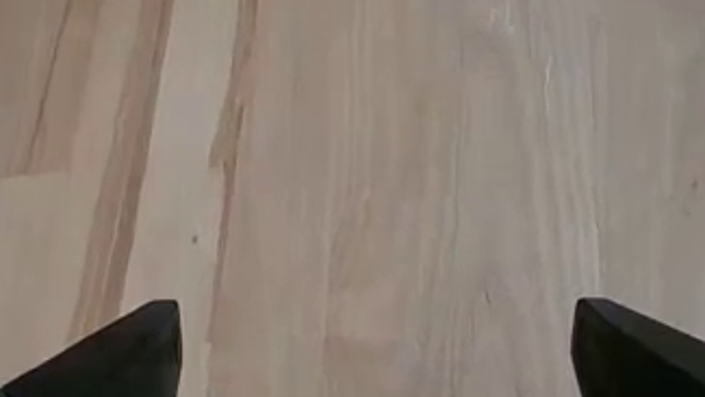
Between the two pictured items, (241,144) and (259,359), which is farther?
(241,144)

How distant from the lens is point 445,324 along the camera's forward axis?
0.24m

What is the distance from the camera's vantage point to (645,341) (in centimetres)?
9.1

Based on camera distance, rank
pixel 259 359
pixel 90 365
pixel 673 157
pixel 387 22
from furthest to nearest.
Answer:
pixel 387 22 > pixel 259 359 > pixel 673 157 > pixel 90 365

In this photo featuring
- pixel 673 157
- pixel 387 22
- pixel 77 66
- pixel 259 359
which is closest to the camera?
pixel 673 157

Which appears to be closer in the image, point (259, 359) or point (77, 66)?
point (259, 359)

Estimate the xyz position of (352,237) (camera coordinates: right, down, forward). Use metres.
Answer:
(-0.001, 0.015, 0.262)

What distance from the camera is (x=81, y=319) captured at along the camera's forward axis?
0.29 m

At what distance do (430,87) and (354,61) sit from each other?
0.04m

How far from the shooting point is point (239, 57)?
312mm

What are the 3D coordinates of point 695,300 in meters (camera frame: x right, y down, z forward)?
(0.102, 0.030, 0.214)

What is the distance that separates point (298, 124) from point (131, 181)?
8.3 cm

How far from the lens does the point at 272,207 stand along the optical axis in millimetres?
279

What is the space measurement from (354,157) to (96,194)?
12.6 cm

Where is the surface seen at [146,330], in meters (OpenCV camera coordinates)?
(-0.027, 0.017, 0.090)

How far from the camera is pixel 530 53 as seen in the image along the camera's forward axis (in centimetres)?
26.1

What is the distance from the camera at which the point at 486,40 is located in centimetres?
27.0

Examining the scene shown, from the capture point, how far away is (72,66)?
35.1cm

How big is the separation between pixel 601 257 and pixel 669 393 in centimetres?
15.1

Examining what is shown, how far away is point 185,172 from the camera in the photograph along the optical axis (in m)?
0.30

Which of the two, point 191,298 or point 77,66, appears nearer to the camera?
point 191,298

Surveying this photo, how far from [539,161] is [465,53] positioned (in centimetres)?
5.4

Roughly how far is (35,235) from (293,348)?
0.15 metres
